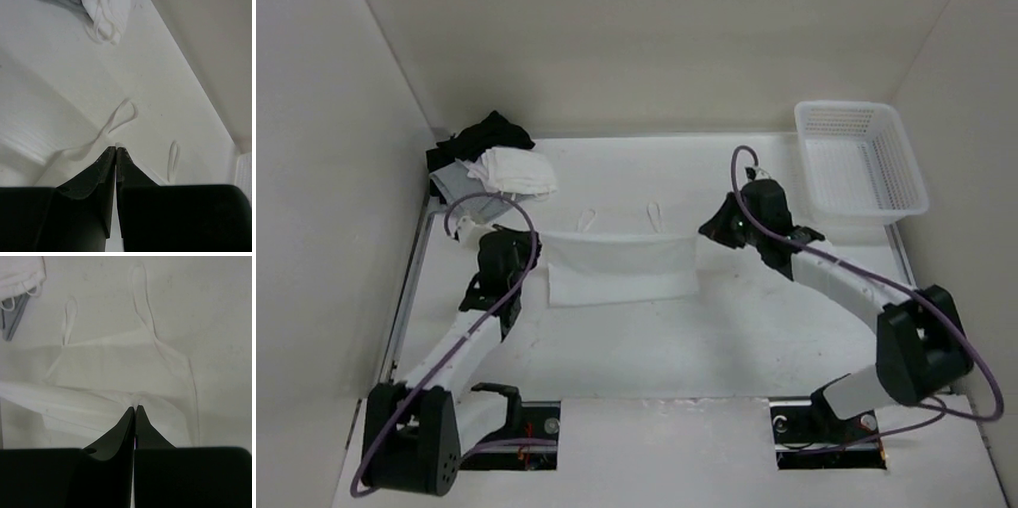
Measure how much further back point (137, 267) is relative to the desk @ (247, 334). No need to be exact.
86 millimeters
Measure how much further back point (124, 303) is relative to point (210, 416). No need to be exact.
75 millimeters
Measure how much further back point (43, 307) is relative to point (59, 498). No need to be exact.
430 millimeters
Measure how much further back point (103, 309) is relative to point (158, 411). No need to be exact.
58 millimeters
